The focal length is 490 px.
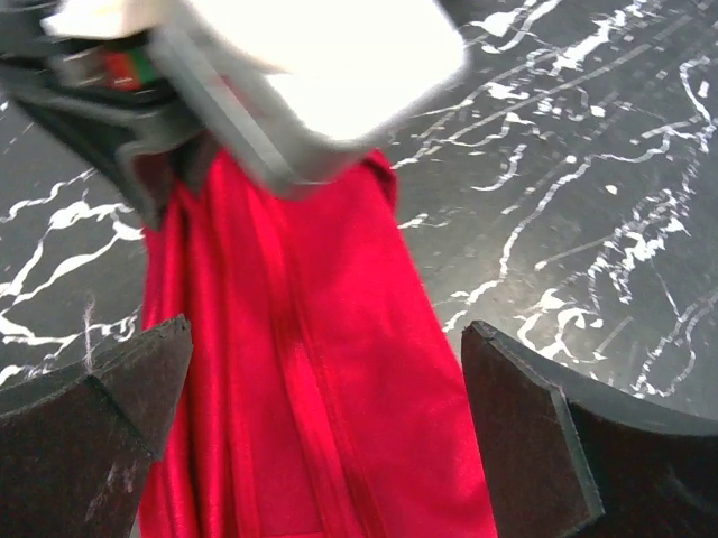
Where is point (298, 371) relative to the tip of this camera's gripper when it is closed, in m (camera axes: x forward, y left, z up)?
(0.080, 0.017, -0.029)

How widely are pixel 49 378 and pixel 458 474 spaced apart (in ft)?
0.571

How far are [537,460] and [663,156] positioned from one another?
0.244m

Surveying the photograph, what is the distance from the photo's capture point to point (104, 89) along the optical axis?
11.3 cm

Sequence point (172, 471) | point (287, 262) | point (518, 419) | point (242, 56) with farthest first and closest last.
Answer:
1. point (287, 262)
2. point (172, 471)
3. point (518, 419)
4. point (242, 56)

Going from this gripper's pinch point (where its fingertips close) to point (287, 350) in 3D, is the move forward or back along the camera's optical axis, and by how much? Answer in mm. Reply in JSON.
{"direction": "forward", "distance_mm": 83}

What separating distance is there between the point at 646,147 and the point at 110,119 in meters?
0.271

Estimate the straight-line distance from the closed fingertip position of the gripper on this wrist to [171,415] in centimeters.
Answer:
4.9

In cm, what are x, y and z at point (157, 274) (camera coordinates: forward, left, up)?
(24.4, 10.2, -0.3)

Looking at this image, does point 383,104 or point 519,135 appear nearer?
point 383,104

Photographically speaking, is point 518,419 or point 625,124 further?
point 625,124

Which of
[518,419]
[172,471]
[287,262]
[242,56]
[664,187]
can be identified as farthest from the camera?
[664,187]

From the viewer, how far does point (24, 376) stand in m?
0.233

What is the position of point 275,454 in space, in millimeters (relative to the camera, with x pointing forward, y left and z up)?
(220, 38, -85)

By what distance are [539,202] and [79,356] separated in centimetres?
24.9

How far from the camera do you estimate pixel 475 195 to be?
26.3cm

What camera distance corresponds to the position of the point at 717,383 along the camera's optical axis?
0.236m

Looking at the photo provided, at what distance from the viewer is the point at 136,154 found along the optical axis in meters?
0.129

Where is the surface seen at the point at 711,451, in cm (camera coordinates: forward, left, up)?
(5.0, -3.6, -1.9)

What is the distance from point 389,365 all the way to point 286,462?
0.211 ft

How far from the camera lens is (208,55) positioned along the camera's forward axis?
0.078 m

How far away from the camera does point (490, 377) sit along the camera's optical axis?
0.120 meters

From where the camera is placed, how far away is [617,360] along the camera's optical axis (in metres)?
0.239

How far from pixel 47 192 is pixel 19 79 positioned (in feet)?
0.437

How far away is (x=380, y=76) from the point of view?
74mm

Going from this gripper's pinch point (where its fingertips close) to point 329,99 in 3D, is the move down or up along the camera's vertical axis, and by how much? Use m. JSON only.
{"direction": "up", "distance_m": 0.045}

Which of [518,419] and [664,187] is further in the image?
[664,187]
